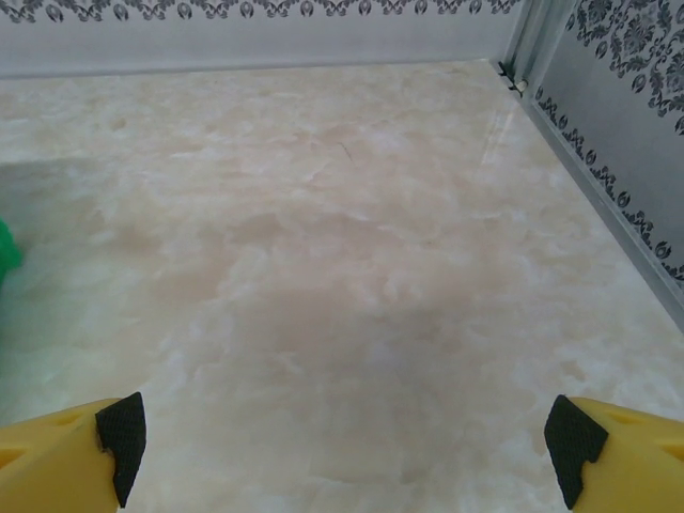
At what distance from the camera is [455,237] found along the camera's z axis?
296 millimetres

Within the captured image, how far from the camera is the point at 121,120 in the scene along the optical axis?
36.4 centimetres

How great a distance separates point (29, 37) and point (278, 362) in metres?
0.417

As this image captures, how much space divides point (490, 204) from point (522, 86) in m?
0.248

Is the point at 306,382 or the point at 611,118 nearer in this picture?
the point at 306,382

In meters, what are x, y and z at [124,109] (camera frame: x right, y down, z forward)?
(-0.195, -0.136, 0.373)

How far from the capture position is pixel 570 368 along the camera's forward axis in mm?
238

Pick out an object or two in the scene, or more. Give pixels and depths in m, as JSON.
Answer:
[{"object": "green bin", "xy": [6, 251], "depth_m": 0.248}]

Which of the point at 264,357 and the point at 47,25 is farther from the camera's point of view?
the point at 47,25

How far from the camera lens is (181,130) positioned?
358mm

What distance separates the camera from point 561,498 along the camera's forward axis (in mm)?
197

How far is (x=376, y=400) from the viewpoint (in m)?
0.223

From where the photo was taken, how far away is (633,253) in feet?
0.972

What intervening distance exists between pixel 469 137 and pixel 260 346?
0.260 m

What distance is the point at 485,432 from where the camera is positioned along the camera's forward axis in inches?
8.45

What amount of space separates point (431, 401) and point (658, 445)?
0.162 meters

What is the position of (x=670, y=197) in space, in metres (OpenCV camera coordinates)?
(0.258, -0.050, 0.327)

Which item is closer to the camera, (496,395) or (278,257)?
(496,395)
